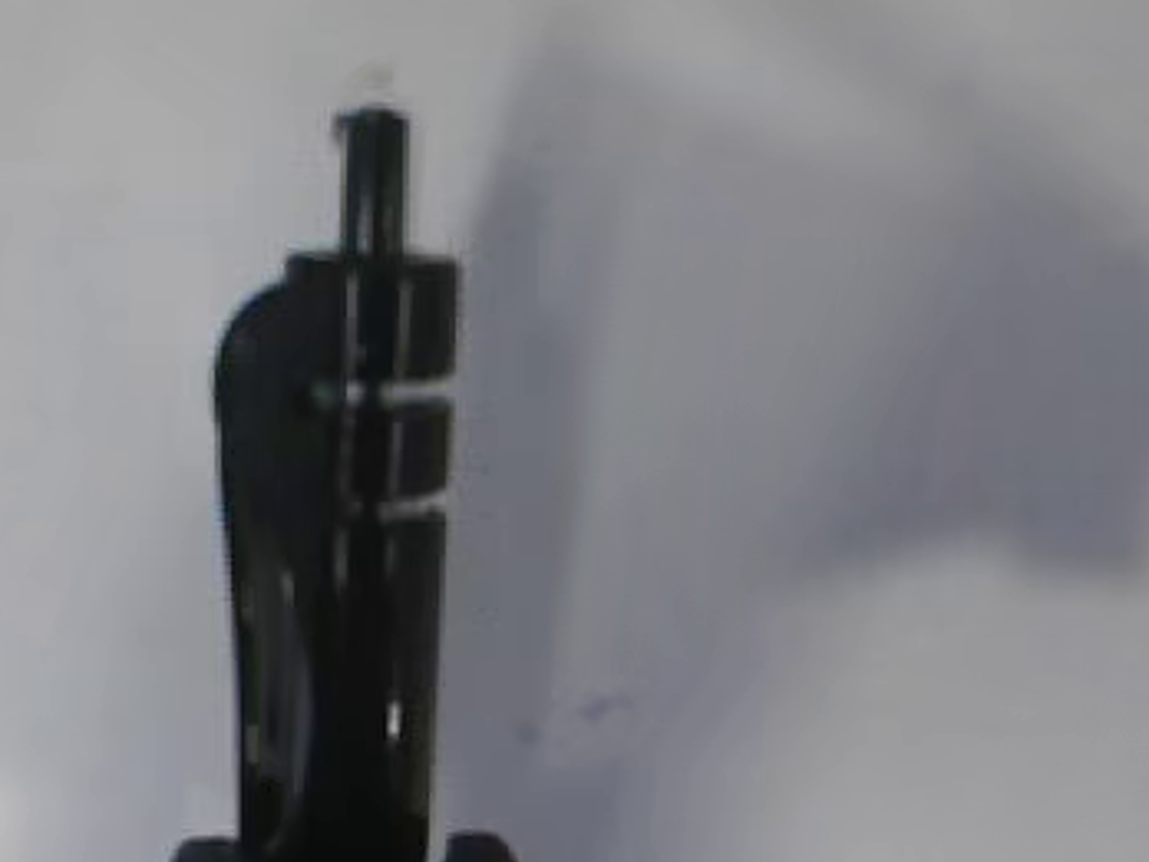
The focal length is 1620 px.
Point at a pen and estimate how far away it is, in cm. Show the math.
Position in the image: (335, 358)
Opposite edges: (238, 749), (429, 758)
Size in pixels = sqrt((429 - 238)**2 + (758 - 749)**2) = 191 px
True size ~ 1.3 cm
Distance from the camera = focal length * true size / size in pixels = 1620 * 1.3 / 191 = 11.0 cm
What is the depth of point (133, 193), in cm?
13.3
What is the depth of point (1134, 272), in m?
0.127
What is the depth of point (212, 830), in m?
0.143
